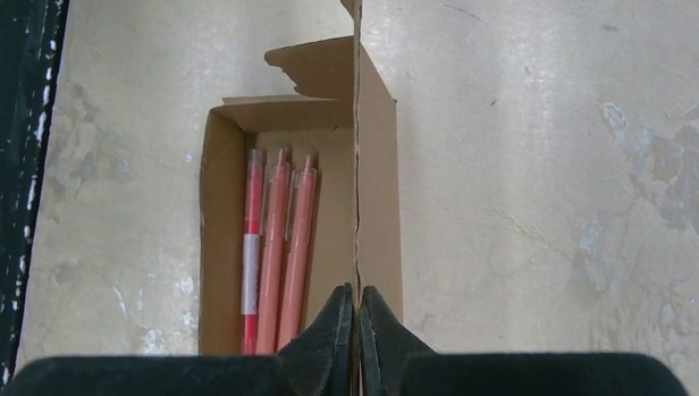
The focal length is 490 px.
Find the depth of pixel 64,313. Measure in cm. 31.7
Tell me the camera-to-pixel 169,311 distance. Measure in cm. 31.4
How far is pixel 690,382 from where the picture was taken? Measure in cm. 29.2
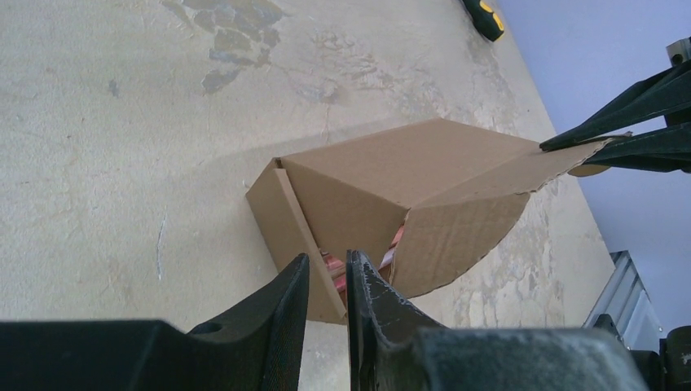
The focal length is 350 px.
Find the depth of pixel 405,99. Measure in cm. 37.1
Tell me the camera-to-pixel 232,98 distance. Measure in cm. 25.0
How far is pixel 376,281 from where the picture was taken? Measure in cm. 11.2
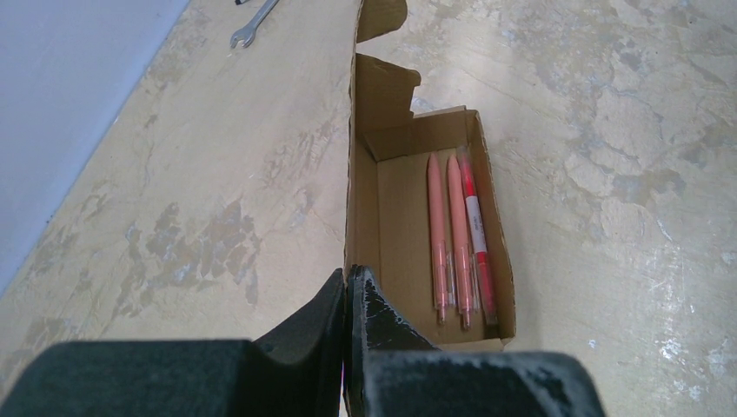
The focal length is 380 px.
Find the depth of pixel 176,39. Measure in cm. 55.8
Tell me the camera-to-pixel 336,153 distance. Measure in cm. 38.3
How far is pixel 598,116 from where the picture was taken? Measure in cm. 31.8
